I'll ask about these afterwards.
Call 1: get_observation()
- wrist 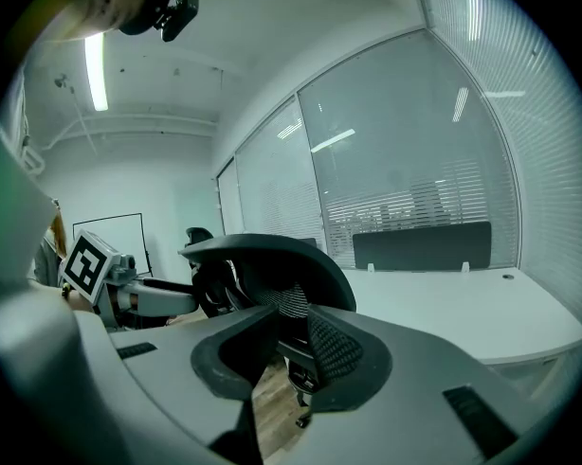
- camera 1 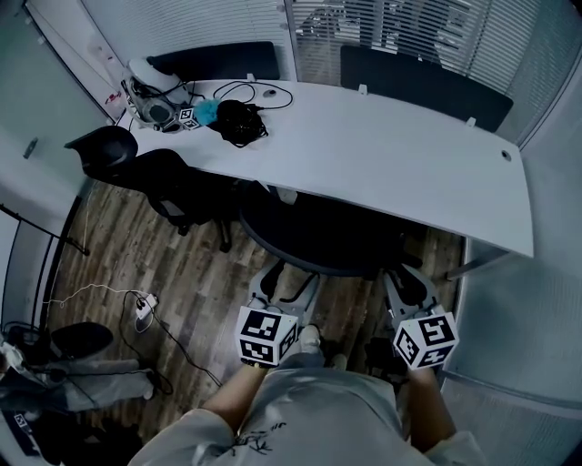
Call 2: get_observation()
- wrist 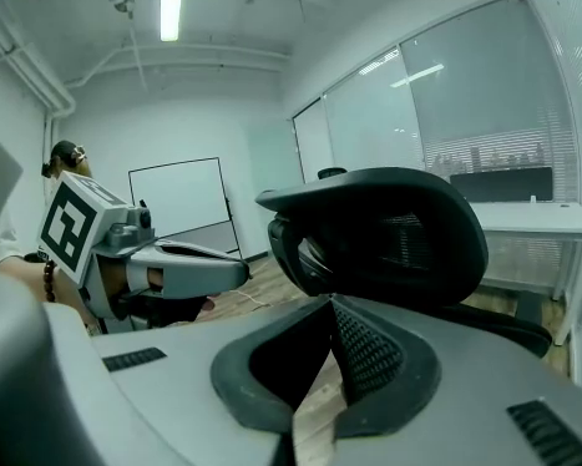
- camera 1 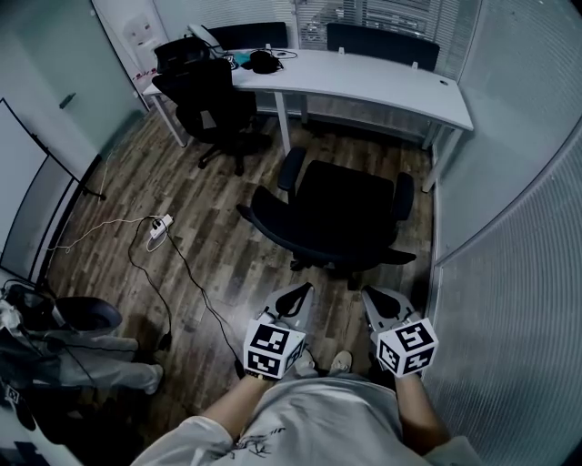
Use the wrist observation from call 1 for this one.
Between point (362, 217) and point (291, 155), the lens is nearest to point (362, 217).
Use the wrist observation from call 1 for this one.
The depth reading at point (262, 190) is 1.57 m.
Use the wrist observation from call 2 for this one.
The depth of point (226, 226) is 2.74 m.
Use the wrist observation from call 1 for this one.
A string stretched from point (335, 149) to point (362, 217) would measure 0.53 m.
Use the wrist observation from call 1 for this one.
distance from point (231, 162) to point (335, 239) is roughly 2.10 m
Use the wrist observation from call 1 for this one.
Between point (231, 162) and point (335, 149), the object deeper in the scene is point (231, 162).
